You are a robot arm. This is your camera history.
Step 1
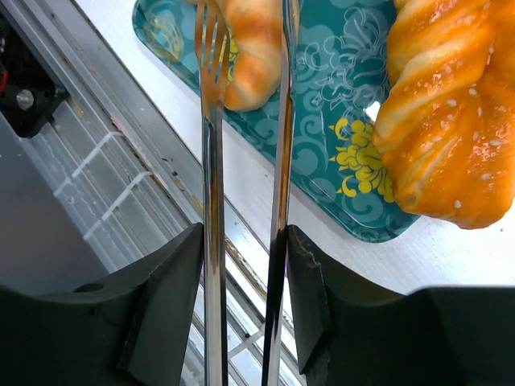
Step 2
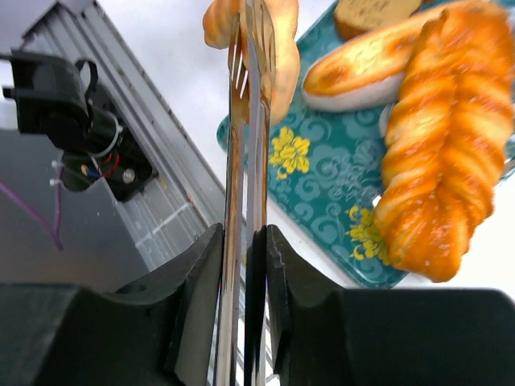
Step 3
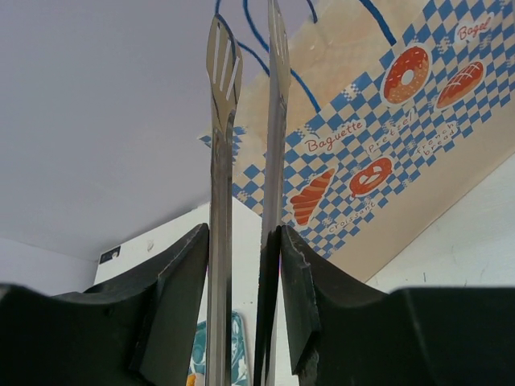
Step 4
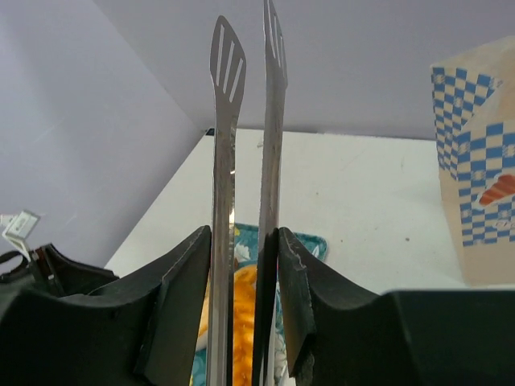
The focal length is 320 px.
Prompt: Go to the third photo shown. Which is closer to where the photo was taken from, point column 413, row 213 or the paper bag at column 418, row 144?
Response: The paper bag at column 418, row 144

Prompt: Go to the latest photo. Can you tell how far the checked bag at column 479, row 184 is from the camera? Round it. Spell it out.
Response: Thirty centimetres

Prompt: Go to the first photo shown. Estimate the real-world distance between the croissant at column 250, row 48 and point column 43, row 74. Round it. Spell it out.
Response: Twenty-three centimetres

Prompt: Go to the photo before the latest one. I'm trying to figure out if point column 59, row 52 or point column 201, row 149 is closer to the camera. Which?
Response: Point column 59, row 52

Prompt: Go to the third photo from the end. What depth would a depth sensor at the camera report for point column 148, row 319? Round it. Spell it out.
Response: Five centimetres

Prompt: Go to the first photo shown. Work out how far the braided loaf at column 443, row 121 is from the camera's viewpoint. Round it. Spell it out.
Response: Fifteen centimetres

